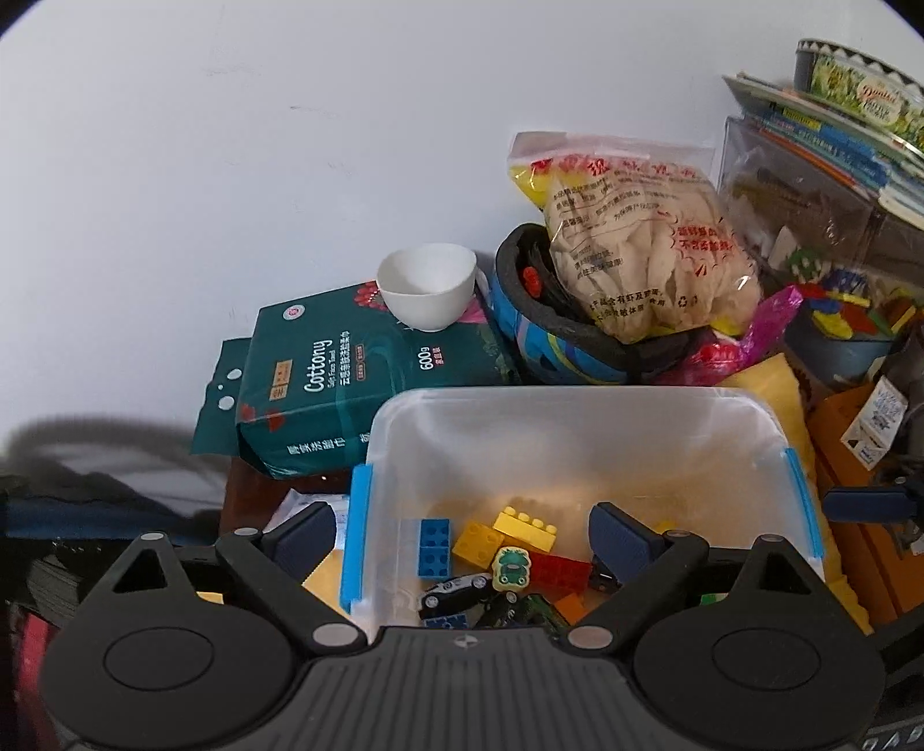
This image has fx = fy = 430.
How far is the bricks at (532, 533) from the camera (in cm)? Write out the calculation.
Actual span ≈ 5.1 cm
Edges: (496, 517), (554, 543)
Span in pixels = sqrt((554 - 496)^2 + (543 - 517)^2) = 64 px
Depth = focal length * actual span / span in pixels = 430 * 5.1 / 64 = 34.3 cm
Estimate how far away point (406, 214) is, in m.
0.452
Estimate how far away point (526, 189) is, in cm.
43.7
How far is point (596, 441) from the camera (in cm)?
30.0
